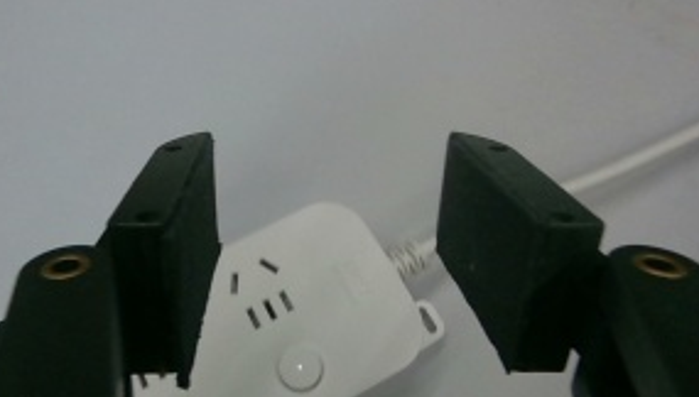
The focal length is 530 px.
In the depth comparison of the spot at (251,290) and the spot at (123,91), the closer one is the spot at (251,290).
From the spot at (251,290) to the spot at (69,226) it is 9.6 cm.
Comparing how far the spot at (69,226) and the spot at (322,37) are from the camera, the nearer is the spot at (69,226).
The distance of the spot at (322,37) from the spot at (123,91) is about 10.4 cm.
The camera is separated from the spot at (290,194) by 23.6 cm.
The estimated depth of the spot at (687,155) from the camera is 26.0 cm.
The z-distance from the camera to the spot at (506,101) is 26.5 cm.
